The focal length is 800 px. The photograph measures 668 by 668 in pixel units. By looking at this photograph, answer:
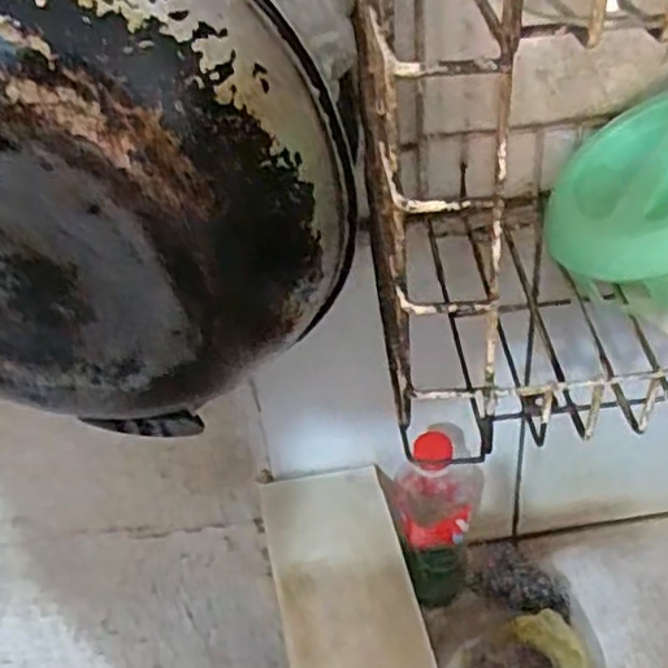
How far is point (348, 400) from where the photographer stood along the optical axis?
65.1cm

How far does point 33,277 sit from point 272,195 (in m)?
0.115

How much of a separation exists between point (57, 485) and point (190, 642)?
12.07 inches

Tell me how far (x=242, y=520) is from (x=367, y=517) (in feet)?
0.512

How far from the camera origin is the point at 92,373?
0.418 m

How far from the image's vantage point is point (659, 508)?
2.549 feet

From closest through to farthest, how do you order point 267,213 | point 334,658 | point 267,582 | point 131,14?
point 131,14 → point 267,213 → point 334,658 → point 267,582

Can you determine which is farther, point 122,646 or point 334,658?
point 122,646

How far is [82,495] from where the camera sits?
0.708m

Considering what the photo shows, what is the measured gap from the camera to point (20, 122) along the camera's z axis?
325 millimetres

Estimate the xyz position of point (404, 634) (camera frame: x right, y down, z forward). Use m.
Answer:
(0.052, 0.220, 0.570)

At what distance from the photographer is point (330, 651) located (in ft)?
1.922

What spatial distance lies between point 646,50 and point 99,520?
58.7 cm

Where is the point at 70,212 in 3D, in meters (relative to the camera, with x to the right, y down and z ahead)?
(-0.109, -0.050, 0.347)

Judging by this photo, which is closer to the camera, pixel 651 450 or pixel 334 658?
pixel 334 658

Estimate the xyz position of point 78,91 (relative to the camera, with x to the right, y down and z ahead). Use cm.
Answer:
(-9.7, -9.3, 32.0)

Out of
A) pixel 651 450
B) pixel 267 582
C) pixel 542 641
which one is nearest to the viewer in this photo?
pixel 542 641

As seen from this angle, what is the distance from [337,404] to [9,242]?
34.1 centimetres

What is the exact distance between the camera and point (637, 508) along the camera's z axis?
776mm

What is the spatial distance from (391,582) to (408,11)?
1.310 feet

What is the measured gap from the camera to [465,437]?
0.669 metres

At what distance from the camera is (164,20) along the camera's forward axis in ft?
1.071
